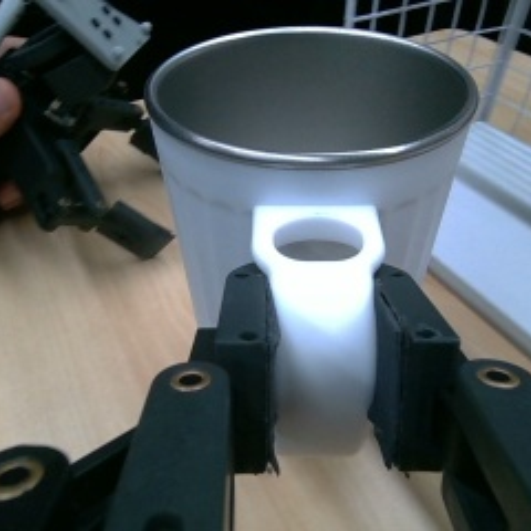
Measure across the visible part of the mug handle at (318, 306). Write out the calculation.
True span ≈ 4.8 cm
Edges: (318, 206), (318, 452)
Span in pixels = 452 - 206 = 246 px
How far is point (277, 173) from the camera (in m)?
0.10
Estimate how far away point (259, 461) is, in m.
0.08
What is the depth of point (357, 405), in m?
0.09
